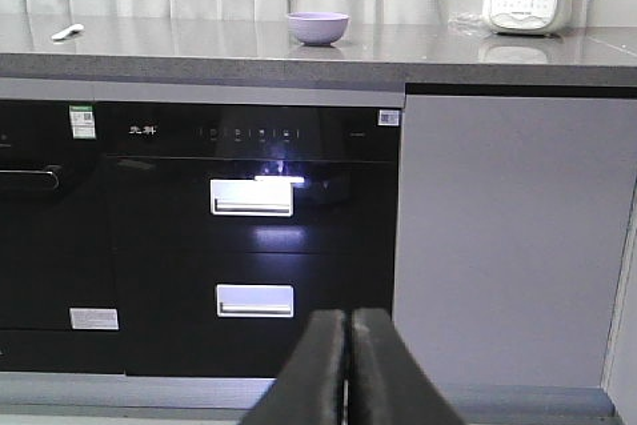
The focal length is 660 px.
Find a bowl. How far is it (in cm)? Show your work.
Location: (315, 28)
Edges: (289, 28), (345, 28)
Size in pixels = 345 − 289 = 56 px
Actual size ≈ 11.3 cm
Depth = focal length × actual size ÷ size in pixels = 660 × 11.3 ÷ 56 = 133.2 cm
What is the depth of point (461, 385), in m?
1.48
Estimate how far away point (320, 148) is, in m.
1.28
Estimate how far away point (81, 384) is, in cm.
150.0
